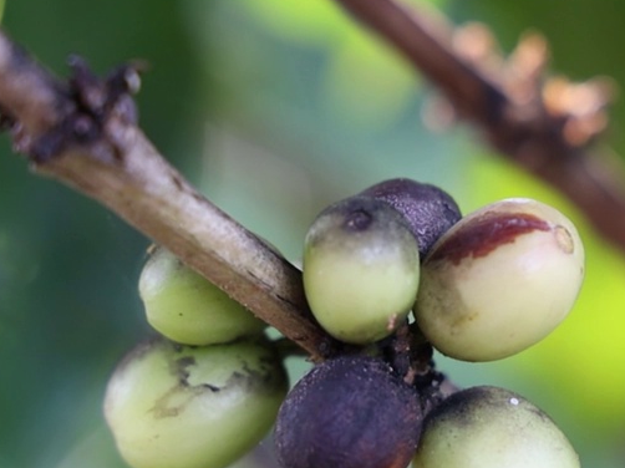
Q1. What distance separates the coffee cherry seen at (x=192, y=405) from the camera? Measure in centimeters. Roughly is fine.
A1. It's roughly 16 centimeters from the lens.

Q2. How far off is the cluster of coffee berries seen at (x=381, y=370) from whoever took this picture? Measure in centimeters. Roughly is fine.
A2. It's roughly 15 centimeters from the lens.

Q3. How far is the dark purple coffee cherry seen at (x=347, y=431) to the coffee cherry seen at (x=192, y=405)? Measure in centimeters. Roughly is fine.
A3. I'd say 2 centimeters.

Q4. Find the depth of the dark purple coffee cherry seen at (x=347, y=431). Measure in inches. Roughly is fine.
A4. 6 inches or so.

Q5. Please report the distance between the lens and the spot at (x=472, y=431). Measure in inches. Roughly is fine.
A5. I'd say 6 inches.

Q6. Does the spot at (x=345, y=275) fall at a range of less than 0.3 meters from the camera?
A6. yes

